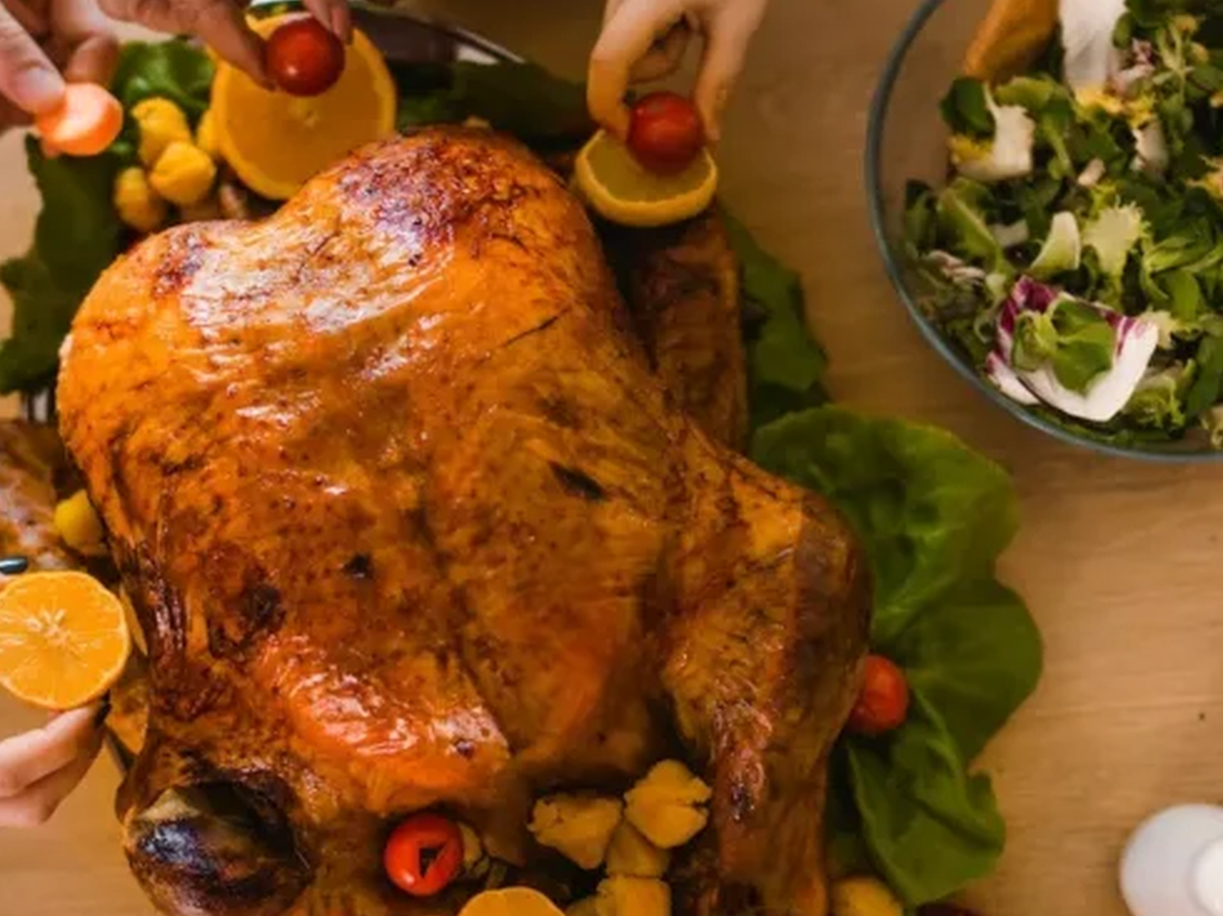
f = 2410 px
**Question:** the roasted turkey at column 445, row 560, width
In inches, please. Round it. Don't use digits.
**Answer:** Twelve inches

**Question:** Find the true width of the citrus slice at column 300, row 123. In inches, please. Round it. Don't use digits.
**Answer:** Three inches

**Question:** what is distance between the roasted turkey at column 445, row 560 and the white salt shaker at column 1199, row 877
In inches, please. Round it. Don't use digits.
**Answer:** Twelve inches

